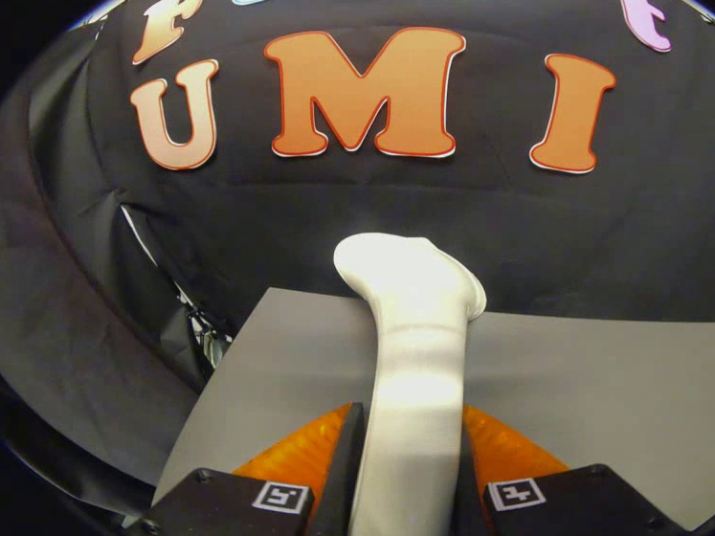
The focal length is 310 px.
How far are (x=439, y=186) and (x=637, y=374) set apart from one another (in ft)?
1.80

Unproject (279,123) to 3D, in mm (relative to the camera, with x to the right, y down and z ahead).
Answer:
(-173, -342, 576)

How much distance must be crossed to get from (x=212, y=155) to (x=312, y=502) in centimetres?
78.3

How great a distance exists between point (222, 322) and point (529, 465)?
115.8cm

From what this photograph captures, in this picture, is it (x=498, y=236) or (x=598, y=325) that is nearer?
(x=598, y=325)

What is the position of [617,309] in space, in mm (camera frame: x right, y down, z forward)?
(747, 130, 671)

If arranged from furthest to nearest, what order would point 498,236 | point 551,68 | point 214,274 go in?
point 214,274 > point 498,236 > point 551,68

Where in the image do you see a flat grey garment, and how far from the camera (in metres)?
[624,395], 0.139 metres

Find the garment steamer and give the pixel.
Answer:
(413, 376)

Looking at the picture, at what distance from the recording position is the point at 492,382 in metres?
0.17

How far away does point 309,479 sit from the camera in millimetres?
77

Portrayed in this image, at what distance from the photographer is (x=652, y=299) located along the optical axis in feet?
2.01

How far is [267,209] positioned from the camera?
28.23 inches

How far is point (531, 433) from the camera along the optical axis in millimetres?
136

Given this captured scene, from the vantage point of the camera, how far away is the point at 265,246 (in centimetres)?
78.9

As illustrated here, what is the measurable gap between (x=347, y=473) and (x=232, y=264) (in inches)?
33.91

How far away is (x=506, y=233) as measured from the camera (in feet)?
2.13

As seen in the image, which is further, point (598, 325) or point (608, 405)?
point (598, 325)

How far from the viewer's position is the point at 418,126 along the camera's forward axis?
0.54m
